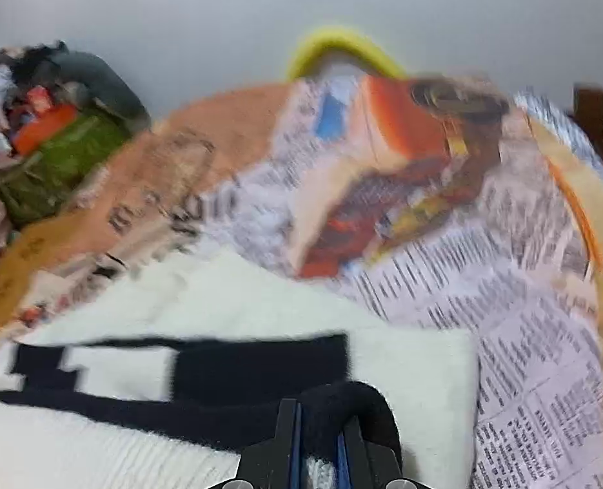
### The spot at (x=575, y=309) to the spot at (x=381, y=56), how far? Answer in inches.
50.6in

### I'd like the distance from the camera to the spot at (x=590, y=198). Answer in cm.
32.5cm

